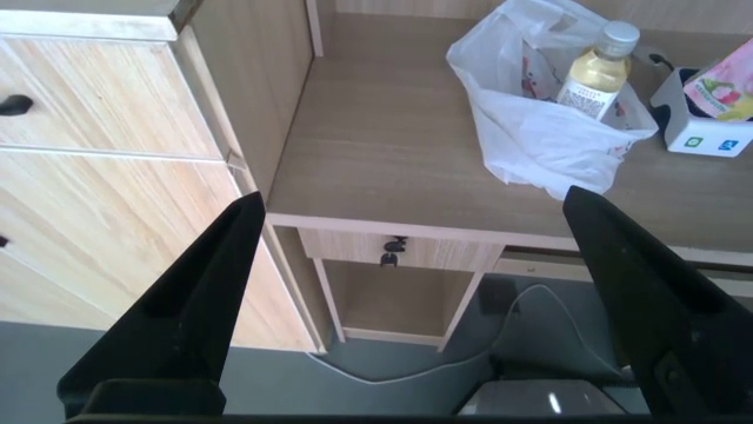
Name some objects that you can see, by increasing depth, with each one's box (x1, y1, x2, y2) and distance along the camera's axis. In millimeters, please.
- wooden drawer cabinet: [0, 35, 222, 159]; 337 mm
- plastic bottle: [557, 21, 640, 120]; 441 mm
- white box: [651, 68, 753, 158]; 524 mm
- wooden drawer cabinet: [0, 152, 238, 318]; 541 mm
- wooden drawer cabinet: [299, 228, 504, 272]; 568 mm
- white plastic bag: [447, 0, 658, 200]; 618 mm
- wooden drawer cabinet: [0, 249, 115, 330]; 839 mm

